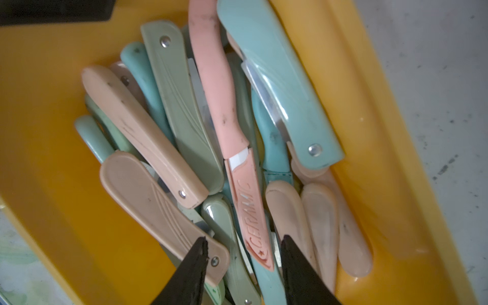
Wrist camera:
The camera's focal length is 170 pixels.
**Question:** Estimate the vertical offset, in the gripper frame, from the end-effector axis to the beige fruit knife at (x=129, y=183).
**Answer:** The up/down move of the end effector in its own frame that lines it up with the beige fruit knife at (x=129, y=183) is 2.6 cm up.

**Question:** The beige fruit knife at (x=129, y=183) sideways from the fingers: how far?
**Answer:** Roughly 6.7 cm left for the beige fruit knife at (x=129, y=183).

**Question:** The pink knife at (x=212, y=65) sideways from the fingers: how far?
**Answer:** Roughly 1.7 cm left for the pink knife at (x=212, y=65).

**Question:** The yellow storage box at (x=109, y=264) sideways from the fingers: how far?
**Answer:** Roughly 8.2 cm left for the yellow storage box.

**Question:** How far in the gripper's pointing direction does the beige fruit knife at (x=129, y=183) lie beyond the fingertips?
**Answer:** Looks like 1.9 cm.

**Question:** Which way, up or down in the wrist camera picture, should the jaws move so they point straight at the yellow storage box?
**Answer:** Down in the wrist-cam view.

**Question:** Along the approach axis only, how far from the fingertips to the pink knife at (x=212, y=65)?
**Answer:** About 4.5 cm, forward only.

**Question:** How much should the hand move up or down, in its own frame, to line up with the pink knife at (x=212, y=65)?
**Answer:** That's 8.5 cm up, gripper frame.

